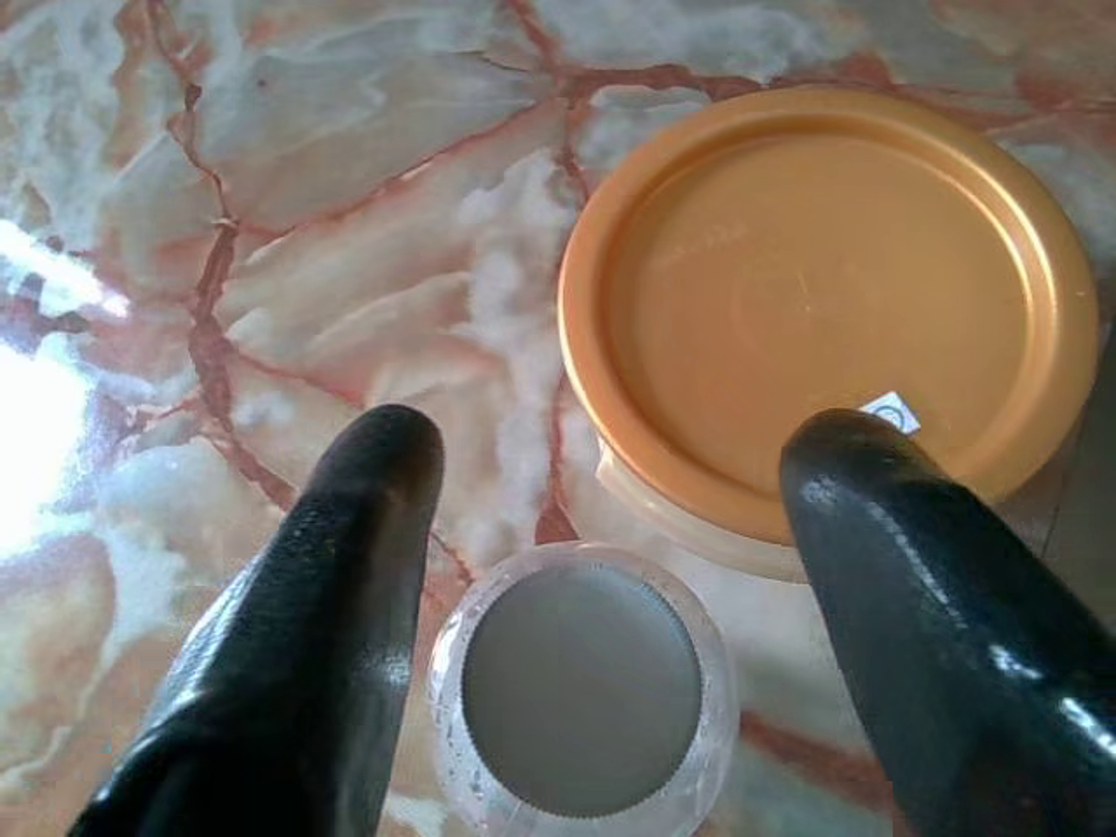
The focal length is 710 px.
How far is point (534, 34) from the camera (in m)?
0.298
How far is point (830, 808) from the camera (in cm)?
18.2
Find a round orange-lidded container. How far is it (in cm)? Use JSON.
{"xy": [839, 299], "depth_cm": 18.1}
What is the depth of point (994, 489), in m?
0.153
